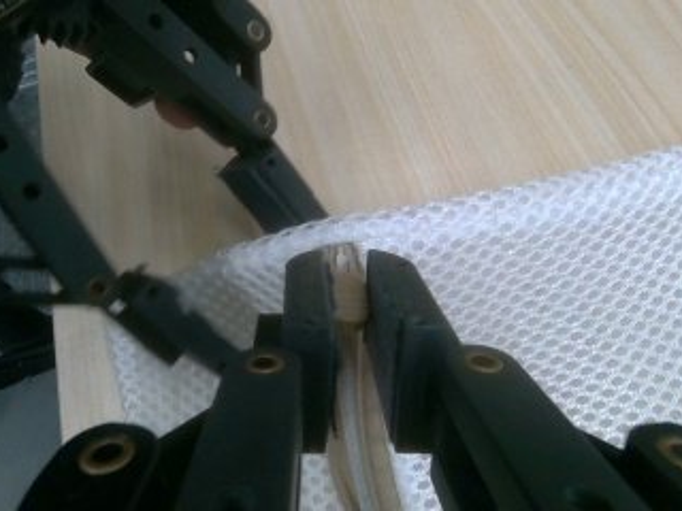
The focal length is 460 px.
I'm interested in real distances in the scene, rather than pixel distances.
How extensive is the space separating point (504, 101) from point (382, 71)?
0.152 ft

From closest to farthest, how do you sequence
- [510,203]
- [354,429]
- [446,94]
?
1. [354,429]
2. [510,203]
3. [446,94]

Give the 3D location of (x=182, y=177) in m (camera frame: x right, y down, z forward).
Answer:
(-0.060, -0.029, 0.170)

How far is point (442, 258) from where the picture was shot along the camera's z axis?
0.142 metres

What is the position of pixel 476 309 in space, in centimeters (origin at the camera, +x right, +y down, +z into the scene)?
(3.9, 1.6, 14.0)

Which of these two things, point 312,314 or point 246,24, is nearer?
point 312,314

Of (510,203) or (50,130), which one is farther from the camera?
(50,130)

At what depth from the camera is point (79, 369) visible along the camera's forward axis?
14.8 cm

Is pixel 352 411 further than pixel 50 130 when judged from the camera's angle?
No

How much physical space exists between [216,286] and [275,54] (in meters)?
0.107

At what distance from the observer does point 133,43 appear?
0.109m

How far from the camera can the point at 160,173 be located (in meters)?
0.171

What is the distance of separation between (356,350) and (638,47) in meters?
0.164

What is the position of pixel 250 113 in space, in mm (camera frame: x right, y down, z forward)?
(-26, -40, 129)

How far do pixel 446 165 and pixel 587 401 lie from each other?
3.37 inches

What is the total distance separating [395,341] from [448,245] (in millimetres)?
76

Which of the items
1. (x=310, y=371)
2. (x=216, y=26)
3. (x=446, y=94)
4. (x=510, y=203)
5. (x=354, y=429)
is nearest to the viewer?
(x=310, y=371)

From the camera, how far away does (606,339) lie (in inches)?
5.67

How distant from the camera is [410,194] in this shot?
0.164 meters

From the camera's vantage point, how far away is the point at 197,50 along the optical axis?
11.6 centimetres

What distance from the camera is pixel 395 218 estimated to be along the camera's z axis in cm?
13.9

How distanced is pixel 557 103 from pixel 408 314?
5.31 inches

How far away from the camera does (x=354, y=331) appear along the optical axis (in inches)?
3.79
